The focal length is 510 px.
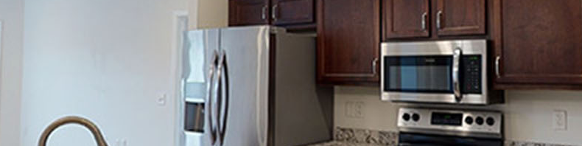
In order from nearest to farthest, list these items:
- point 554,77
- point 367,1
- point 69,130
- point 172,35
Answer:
1. point 554,77
2. point 367,1
3. point 172,35
4. point 69,130

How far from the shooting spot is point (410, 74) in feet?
9.29

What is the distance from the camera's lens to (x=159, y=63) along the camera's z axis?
463 centimetres

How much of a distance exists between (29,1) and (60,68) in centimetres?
101

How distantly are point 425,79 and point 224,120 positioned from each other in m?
1.27

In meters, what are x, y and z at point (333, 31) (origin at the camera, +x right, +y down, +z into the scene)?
(0.28, -0.26, 3.24)

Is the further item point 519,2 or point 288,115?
point 288,115

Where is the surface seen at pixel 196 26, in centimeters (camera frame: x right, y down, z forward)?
(-63, -32, 365)

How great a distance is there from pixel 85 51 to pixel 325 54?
122 inches

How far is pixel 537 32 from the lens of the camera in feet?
7.93

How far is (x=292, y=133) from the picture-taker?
3.21 metres

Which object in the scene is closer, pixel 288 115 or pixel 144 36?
pixel 288 115

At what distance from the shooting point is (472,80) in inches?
102

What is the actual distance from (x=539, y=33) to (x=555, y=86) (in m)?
0.27

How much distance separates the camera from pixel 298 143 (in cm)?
325

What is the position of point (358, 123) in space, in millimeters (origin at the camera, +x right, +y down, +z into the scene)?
(469, 345, 3454)

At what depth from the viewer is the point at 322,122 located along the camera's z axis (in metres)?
3.49

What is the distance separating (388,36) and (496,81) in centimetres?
69

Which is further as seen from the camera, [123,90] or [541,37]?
[123,90]

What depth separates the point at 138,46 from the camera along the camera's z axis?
4.85 metres

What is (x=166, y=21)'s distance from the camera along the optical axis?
4.61 metres

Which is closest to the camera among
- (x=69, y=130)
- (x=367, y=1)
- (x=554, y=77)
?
(x=554, y=77)

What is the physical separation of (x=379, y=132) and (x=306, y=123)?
490 mm
